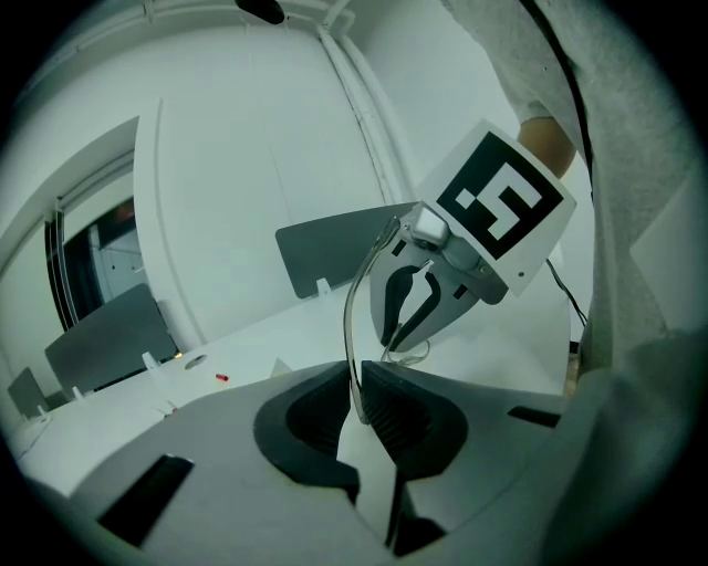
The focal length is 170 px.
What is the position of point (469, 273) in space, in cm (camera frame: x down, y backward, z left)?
(-0.6, -11.5, -9.1)

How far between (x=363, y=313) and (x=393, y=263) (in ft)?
0.691

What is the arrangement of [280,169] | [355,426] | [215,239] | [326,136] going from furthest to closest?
[326,136], [280,169], [215,239], [355,426]

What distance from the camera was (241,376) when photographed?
0.232 metres

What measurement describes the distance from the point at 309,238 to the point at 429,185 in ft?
1.607

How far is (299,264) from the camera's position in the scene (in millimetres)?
527

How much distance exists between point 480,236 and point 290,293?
0.638 metres

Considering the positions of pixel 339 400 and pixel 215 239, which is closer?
pixel 339 400

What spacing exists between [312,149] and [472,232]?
838 mm

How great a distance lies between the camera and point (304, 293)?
544mm

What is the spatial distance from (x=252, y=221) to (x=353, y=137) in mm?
694

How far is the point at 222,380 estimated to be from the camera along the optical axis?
22.4 cm

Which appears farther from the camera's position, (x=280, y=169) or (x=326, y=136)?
(x=326, y=136)

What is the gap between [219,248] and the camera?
494 millimetres

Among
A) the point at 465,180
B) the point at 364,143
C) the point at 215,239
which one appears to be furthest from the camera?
the point at 364,143

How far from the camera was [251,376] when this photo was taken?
0.748 feet

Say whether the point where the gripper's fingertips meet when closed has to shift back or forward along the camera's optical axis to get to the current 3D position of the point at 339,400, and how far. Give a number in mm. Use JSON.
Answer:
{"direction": "back", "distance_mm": 23}

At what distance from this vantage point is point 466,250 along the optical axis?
0.108 m

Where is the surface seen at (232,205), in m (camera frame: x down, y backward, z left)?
(-0.282, -0.505, 0.443)

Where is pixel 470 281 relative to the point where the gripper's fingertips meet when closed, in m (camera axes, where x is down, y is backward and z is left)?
(-0.054, -0.009, -0.087)

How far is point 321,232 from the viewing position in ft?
1.814

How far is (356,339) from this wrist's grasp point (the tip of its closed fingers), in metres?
0.159

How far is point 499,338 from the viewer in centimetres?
15.6

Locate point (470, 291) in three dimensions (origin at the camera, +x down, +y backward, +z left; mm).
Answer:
(8, -125, -99)

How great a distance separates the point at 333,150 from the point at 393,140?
418mm

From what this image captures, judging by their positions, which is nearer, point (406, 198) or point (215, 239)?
point (215, 239)

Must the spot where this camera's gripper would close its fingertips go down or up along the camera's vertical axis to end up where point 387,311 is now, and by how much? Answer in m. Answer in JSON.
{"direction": "up", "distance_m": 0.022}
